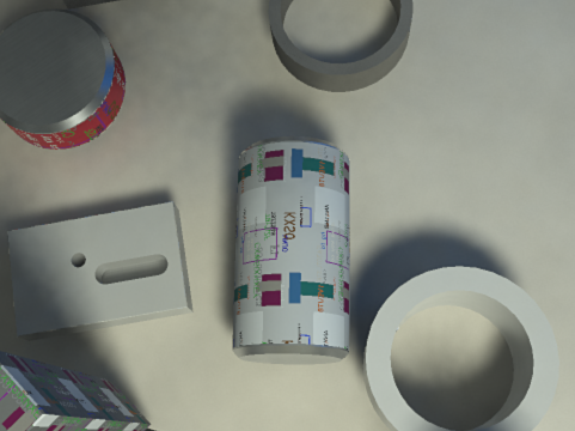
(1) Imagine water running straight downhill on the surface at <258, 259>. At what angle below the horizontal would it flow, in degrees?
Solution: 30 degrees
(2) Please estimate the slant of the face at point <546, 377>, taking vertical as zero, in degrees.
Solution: 90 degrees
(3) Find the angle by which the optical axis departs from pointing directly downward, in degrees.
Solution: 17 degrees
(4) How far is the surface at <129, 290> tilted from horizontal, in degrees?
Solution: 0 degrees
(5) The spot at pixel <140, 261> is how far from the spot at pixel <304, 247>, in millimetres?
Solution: 118 millimetres
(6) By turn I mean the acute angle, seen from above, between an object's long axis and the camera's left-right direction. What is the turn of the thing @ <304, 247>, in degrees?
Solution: 89 degrees
